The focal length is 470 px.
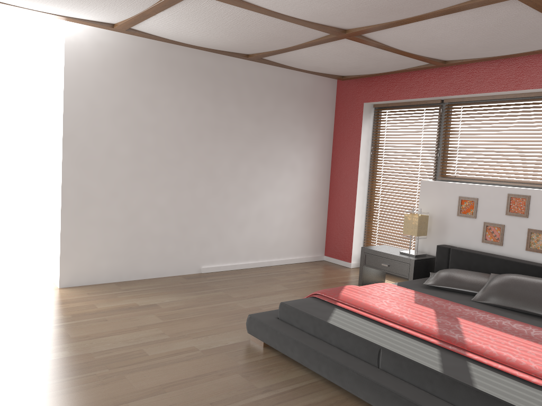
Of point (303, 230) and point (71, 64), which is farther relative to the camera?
point (303, 230)

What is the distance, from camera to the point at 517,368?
93.2 inches

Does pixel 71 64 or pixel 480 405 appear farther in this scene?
pixel 71 64

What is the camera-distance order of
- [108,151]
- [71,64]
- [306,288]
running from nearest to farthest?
[71,64] < [108,151] < [306,288]

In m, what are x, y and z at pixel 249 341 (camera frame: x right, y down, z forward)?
(-0.16, 1.00, 3.38)

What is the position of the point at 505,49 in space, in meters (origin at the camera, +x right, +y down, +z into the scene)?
(1.92, -1.26, 3.85)

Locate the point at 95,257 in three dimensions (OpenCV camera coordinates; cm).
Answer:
(-171, 53, 456)

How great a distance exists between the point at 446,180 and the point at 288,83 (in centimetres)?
219

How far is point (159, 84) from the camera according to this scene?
476 centimetres

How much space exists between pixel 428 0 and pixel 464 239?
2594 millimetres

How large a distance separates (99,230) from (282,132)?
96.7 inches

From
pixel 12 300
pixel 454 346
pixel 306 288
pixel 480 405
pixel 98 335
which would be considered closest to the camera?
pixel 480 405

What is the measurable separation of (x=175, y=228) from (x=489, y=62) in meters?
3.58

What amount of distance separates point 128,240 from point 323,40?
8.81ft

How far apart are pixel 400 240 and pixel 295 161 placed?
1622 millimetres

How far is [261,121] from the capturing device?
557 cm

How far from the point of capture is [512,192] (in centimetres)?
431

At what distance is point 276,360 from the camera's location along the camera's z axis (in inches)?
121

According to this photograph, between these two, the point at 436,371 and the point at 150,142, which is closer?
the point at 436,371

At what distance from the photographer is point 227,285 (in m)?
4.84

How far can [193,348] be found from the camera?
126 inches

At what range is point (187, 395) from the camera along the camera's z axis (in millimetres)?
2571

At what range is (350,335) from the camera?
9.22 ft
